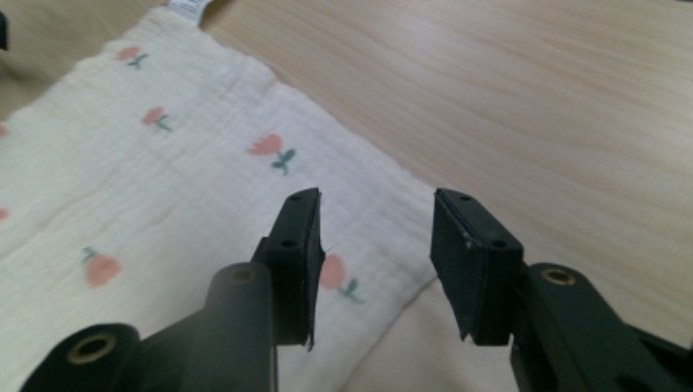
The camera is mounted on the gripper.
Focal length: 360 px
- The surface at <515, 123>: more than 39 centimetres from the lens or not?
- No.
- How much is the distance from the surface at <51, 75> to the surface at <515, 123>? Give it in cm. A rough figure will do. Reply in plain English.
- Looks like 31 centimetres.
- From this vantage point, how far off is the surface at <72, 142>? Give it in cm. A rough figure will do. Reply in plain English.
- The camera is 21 centimetres from the surface at <72, 142>.
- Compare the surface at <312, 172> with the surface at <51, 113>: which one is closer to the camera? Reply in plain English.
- The surface at <312, 172>, by the look of it.
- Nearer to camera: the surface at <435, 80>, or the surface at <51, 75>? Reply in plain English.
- The surface at <435, 80>, I think.
